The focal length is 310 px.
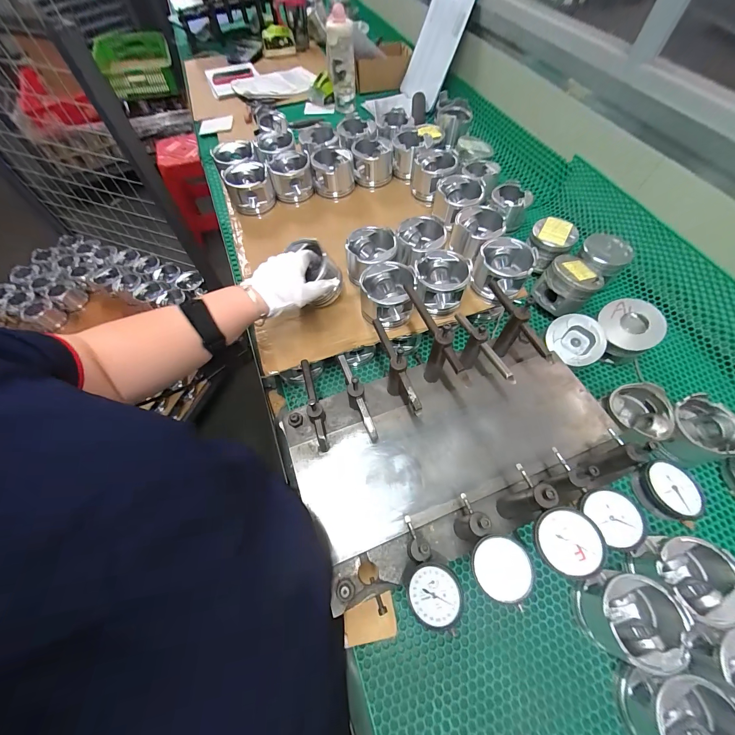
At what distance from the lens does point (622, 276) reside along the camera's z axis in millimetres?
748

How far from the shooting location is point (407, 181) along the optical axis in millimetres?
788

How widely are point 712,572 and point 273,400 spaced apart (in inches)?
27.47

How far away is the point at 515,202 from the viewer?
78.2 centimetres

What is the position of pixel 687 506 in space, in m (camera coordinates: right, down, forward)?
(0.306, 0.132, 0.298)

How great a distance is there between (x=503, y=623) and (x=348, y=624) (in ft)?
0.699

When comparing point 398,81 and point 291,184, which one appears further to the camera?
point 398,81

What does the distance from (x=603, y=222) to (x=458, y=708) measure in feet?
3.331

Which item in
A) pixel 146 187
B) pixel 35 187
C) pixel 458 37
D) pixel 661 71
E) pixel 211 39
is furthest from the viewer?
pixel 211 39

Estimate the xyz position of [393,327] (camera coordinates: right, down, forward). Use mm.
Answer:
(47, -72, 564)

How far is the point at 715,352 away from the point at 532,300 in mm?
372

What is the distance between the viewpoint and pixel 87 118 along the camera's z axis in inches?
31.63

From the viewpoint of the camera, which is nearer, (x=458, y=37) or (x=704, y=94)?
(x=704, y=94)

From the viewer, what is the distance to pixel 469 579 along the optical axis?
45.7 centimetres

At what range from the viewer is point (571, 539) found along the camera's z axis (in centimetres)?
27.8

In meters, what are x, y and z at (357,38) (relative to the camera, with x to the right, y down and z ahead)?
(-0.038, -1.205, 1.145)

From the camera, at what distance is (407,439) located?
1.398 ft

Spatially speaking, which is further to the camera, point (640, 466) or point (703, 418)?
point (703, 418)

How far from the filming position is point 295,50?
1.371 metres

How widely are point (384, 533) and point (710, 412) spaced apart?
22.42 inches

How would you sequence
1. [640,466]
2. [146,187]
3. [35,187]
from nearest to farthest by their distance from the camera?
[640,466] → [146,187] → [35,187]

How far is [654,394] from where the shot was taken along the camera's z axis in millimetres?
508

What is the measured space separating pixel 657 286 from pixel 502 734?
33.88 inches
